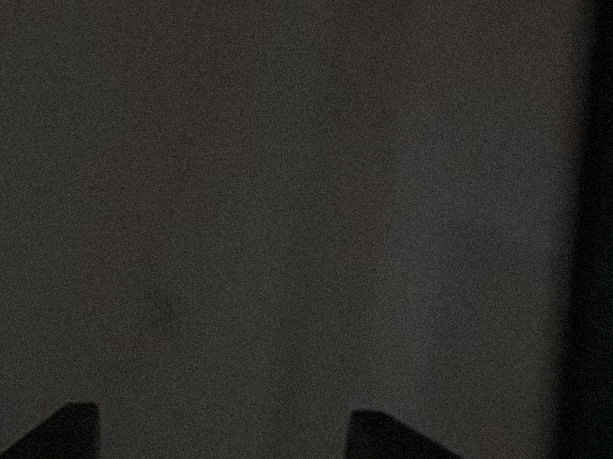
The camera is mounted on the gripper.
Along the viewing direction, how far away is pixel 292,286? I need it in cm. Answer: 20.3 centimeters
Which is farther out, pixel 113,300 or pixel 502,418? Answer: Pixel 502,418
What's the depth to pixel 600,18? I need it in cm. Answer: 30.5 centimeters
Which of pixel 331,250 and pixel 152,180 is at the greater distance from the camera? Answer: Pixel 331,250
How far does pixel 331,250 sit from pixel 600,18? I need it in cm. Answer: 14.2 centimeters
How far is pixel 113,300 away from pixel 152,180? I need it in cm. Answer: 2.7 centimeters
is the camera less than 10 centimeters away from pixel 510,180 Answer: No
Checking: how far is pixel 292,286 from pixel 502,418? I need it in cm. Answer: 7.7 centimeters
